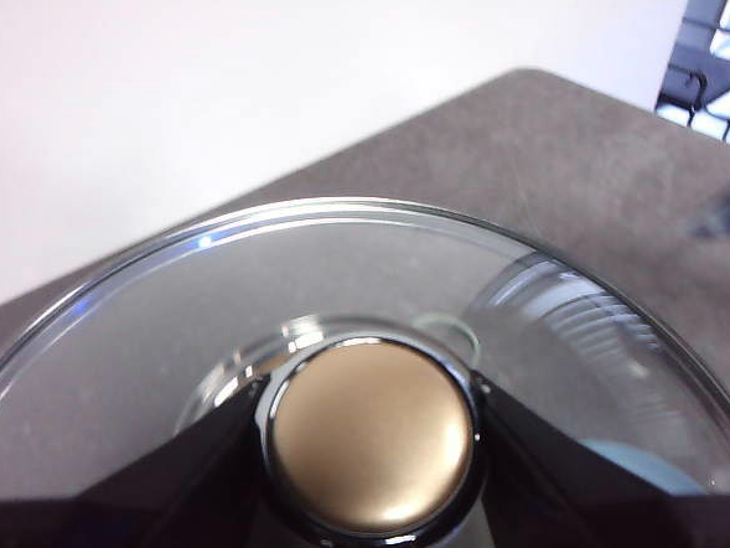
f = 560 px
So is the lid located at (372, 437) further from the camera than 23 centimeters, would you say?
no

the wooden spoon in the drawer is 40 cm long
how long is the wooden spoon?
40 cm

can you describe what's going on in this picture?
a clear, round lid with a shiny metal rim fills the lower part of the view, with a gold-toned knob at its center and dark gripper fingers on either side of the knob. behind it is a mottled brownish-grey surface with a rounded corner, next to a plain white area. a bit of a brighter background with dark, thin shapes shows at the top right.

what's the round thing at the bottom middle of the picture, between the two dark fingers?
a gold-toned knob with a chrome rim

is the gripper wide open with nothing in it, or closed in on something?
closed in on something

